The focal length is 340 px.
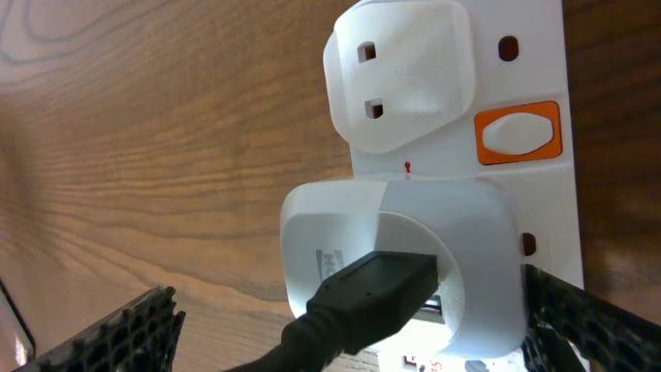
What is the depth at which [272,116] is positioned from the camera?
169mm

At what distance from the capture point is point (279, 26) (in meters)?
0.158

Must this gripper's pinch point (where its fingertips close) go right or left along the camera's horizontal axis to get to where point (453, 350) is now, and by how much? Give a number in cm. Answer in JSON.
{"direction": "right", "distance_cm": 2.9}

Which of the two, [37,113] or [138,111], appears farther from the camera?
[37,113]

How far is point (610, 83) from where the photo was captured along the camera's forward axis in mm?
97

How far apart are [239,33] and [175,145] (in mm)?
87

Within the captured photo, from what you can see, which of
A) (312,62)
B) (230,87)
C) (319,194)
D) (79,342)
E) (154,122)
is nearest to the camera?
(79,342)

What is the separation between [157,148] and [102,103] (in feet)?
0.255

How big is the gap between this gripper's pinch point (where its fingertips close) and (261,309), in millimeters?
114

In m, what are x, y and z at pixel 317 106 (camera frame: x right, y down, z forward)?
(-0.004, -0.036, 0.154)

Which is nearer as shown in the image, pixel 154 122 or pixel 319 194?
pixel 319 194

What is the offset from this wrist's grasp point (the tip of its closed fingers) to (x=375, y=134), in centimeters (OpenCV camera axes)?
(1.6, -5.1, 1.5)

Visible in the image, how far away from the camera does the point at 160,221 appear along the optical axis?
23.9 cm

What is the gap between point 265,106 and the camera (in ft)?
0.558

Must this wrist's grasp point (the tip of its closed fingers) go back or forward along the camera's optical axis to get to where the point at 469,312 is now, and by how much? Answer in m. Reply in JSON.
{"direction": "back", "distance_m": 0.022}

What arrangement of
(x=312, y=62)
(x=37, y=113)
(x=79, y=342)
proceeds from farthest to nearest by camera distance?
(x=37, y=113), (x=312, y=62), (x=79, y=342)

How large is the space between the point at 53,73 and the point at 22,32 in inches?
2.72

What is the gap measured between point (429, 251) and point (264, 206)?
4.75 inches

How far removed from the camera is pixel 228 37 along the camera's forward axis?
0.176 meters

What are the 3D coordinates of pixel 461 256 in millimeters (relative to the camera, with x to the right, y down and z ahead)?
(29, 16, 72)

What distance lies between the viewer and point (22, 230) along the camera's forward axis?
418 mm

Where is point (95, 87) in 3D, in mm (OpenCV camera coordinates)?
(-182, -77, 261)

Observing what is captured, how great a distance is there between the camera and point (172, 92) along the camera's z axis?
209 millimetres

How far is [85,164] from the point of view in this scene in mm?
291

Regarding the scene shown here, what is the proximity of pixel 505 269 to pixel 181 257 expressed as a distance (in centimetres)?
21.6

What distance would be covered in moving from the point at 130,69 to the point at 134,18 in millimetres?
34

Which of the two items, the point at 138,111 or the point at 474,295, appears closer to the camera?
the point at 474,295
